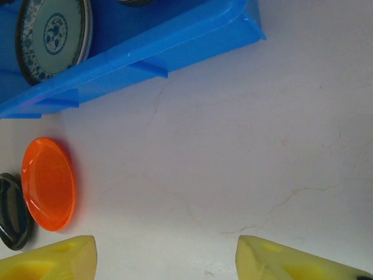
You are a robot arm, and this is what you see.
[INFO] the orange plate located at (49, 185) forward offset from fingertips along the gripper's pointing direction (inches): 11
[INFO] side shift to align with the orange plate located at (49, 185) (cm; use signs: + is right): -19
